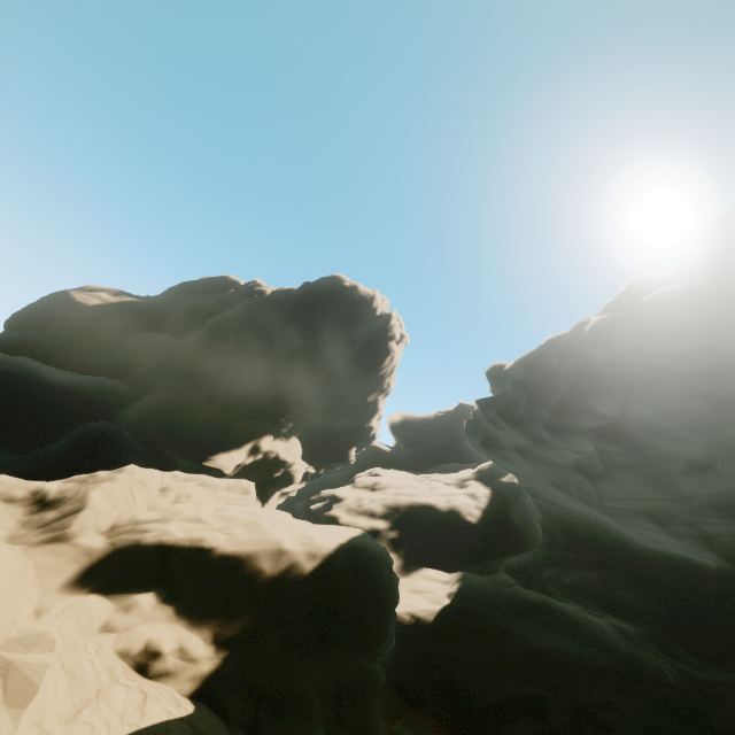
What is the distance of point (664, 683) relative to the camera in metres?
14.5

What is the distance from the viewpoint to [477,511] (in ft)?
96.9

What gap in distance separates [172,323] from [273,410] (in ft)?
66.6

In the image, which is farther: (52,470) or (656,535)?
(52,470)

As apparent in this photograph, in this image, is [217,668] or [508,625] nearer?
[217,668]

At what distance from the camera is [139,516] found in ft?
27.3

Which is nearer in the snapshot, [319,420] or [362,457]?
[319,420]

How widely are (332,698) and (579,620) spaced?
56.5 ft

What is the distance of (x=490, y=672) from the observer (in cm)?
1625

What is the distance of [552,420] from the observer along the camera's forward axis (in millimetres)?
10008

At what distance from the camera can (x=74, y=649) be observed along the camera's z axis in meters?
5.25

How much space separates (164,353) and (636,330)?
36.7 meters

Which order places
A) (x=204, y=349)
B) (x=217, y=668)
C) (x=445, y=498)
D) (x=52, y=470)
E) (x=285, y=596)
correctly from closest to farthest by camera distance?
1. (x=217, y=668)
2. (x=285, y=596)
3. (x=52, y=470)
4. (x=445, y=498)
5. (x=204, y=349)

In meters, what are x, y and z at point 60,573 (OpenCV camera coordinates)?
(-5.59, 3.75, 6.69)

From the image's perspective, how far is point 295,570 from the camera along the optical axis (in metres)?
7.67

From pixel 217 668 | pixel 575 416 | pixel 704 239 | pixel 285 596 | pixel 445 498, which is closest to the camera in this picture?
pixel 217 668

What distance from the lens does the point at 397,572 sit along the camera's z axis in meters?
24.9

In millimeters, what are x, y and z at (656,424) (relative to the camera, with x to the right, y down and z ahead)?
(7073, 1392, 9000)

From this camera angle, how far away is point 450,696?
635 inches

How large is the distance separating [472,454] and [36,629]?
193 ft

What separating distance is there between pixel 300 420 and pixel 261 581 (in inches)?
1143

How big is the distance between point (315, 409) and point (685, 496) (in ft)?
113

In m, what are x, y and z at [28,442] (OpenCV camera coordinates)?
(-21.46, 4.76, 23.23)
